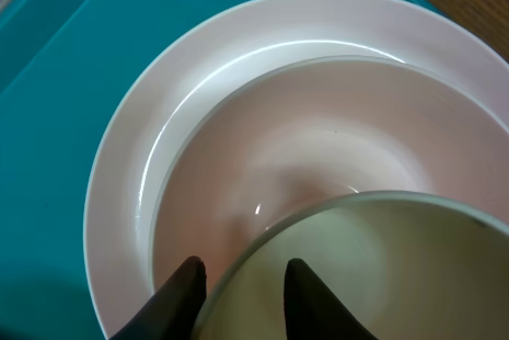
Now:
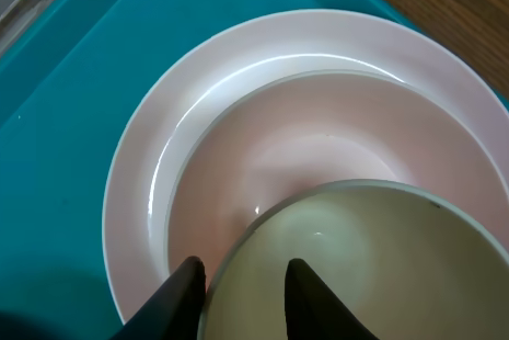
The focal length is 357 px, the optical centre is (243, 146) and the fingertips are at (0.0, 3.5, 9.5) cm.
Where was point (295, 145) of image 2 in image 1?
[298, 142]
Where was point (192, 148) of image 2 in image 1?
[184, 144]
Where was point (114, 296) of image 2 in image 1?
[95, 310]
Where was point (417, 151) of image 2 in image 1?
[438, 149]
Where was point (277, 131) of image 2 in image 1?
[279, 125]
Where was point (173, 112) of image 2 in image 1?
[164, 104]
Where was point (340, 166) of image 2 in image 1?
[350, 165]
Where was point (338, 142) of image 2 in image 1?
[347, 138]
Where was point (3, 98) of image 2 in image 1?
out of view
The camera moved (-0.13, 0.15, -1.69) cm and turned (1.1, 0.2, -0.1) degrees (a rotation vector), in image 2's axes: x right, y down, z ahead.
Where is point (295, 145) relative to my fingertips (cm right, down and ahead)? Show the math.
Same point in image 1: (298, 142)
Lens distortion: small
With the camera's turn undone = (298, 142) rotated by (-1.1, -0.2, 0.1) degrees = (297, 149)
Shift in y = 149 − 145 = 4 px, too small to triangulate
Depth by eye ≈ 16.5 cm
Right of the camera = (x − centre x) × depth ÷ focal length = (295 − 243) × 16.5 ÷ 357 = 2.4 cm
Down from the camera = (y − centre y) × depth ÷ focal length = (145 − 146) × 16.5 ÷ 357 = 0.0 cm
From the fingertips = (right, down, depth) − fingertips = (2.4, 0.0, 16.5) − (0.0, 3.5, 9.5) = (2.4, -3.5, 7.0) cm
Between the fingers? no
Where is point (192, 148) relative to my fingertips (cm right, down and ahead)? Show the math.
Same point in image 1: (184, 144)
Lens distortion: small
With the camera's turn undone = (184, 144) rotated by (-1.1, -0.2, 0.1) degrees = (183, 151)
Shift in x = 183 − 192 = -9 px, too small to triangulate
Depth by eye ≈ 16.0 cm
Right of the camera = (x − centre x) × depth ÷ focal length = (192 − 243) × 16.0 ÷ 357 = -2.3 cm
Down from the camera = (y − centre y) × depth ÷ focal length = (148 − 146) × 16.0 ÷ 357 = 0.1 cm
From the fingertips = (right, down, depth) − fingertips = (-2.3, 0.1, 16.0) − (0.0, 3.5, 9.5) = (-2.3, -3.4, 6.5) cm
Between the fingers? no
